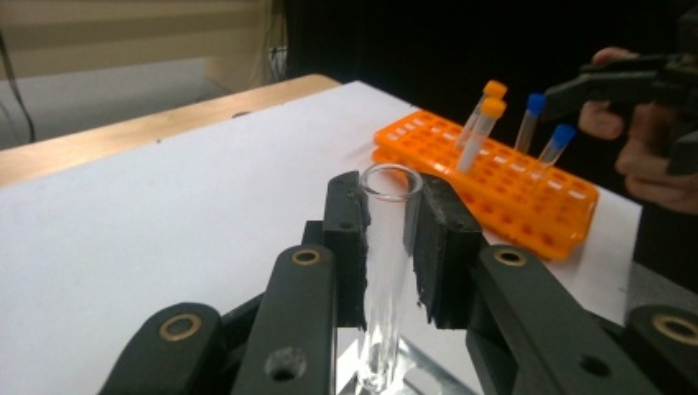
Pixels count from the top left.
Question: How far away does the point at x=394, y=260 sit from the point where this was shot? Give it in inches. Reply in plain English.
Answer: It's about 3.8 inches away.

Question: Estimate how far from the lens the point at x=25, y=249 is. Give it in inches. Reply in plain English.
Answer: Estimated at 11.0 inches.

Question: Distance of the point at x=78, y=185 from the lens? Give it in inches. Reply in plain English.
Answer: Approximately 13.6 inches.

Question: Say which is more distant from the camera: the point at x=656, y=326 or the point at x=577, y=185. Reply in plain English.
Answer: I'd go with the point at x=577, y=185.

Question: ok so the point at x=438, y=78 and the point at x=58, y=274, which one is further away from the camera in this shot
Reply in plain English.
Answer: I think the point at x=438, y=78.

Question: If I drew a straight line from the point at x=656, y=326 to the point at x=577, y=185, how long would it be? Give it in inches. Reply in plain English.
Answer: I get 16.3 inches.

